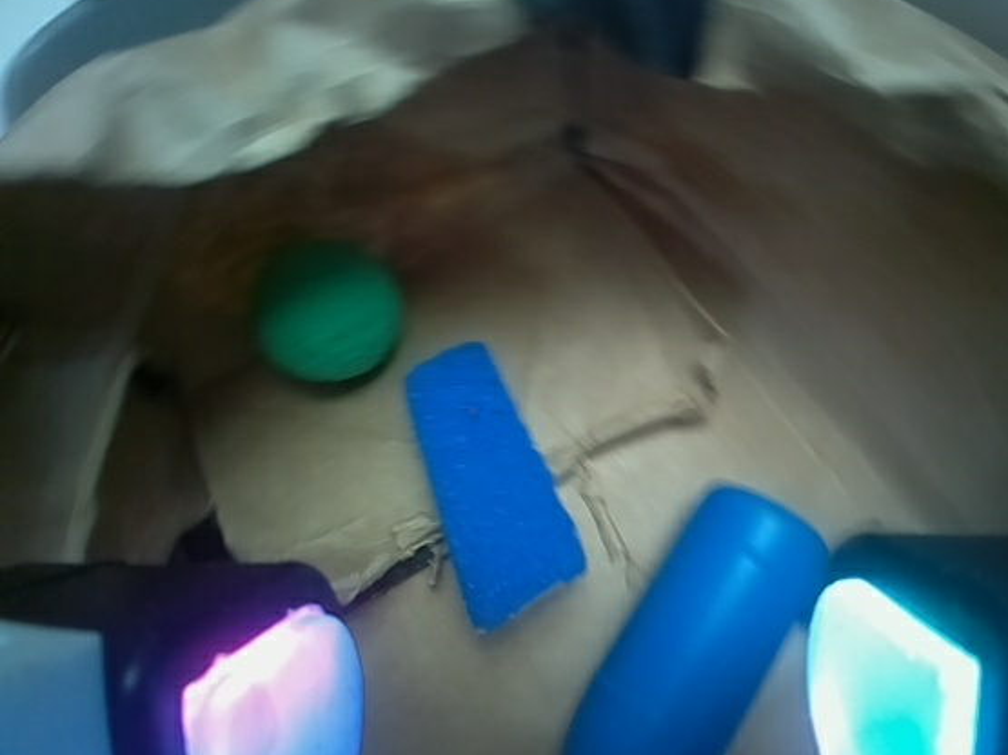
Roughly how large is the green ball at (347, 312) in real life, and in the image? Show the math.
True size ≈ 3.8 cm
Edges: (255, 312), (402, 312)
Apparent size = 402 - 255 = 147 px
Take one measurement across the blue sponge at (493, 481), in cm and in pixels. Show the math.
True size ≈ 2.7 cm
Edges: (436, 502), (544, 463)
Apparent size = sqrt((544 - 436)^2 + (502 - 463)^2) = 115 px
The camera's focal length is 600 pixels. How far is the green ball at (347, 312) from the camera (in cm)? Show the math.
Distance from the camera = focal length * true size / apparent size = 600 * 3.8 / 147 = 15.5 cm
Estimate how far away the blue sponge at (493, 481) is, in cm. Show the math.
Distance from the camera = focal length * true size / apparent size = 600 * 2.7 / 115 = 14.1 cm
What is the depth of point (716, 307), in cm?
18.2
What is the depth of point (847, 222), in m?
0.148
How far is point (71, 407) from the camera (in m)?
0.115
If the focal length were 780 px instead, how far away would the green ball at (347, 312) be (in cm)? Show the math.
Distance from the camera = focal length * true size / apparent size = 780 * 3.8 / 147 = 20.2 cm
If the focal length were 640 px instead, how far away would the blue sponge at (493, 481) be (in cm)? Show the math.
Distance from the camera = focal length * true size / apparent size = 640 * 2.7 / 115 = 15.0 cm
